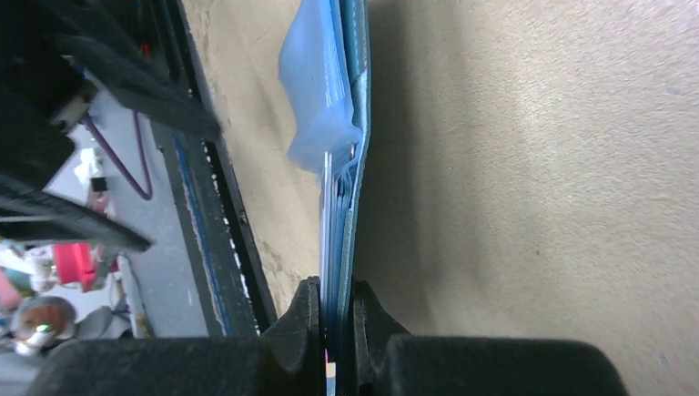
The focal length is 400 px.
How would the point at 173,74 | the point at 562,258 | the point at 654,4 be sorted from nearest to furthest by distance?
the point at 654,4
the point at 562,258
the point at 173,74

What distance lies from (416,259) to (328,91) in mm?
87

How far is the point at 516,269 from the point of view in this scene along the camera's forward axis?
0.139 meters

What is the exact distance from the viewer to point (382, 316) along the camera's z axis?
0.100 metres

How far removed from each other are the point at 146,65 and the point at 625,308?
208mm

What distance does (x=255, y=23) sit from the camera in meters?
0.256

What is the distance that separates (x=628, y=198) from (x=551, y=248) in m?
0.027

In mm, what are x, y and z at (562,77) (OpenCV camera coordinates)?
(64, -36, 119)

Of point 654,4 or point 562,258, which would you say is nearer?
point 654,4

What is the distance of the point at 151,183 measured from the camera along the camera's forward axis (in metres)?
0.495

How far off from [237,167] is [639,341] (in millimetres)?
269

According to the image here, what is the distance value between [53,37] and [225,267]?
21.7cm

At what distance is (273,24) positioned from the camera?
0.239 meters

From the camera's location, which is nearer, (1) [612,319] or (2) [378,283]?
(1) [612,319]

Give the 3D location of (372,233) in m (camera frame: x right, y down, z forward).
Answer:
(0.011, 0.017, 0.194)

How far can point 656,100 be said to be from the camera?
103 mm

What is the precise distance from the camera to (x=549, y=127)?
0.406 ft

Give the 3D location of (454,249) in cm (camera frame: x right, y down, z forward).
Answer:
(4.2, 2.1, 15.8)

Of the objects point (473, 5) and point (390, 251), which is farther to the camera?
point (390, 251)

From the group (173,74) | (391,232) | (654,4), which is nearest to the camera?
(654,4)

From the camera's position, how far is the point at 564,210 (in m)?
0.123

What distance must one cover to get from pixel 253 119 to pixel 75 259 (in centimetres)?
93.8

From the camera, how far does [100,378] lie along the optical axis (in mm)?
31
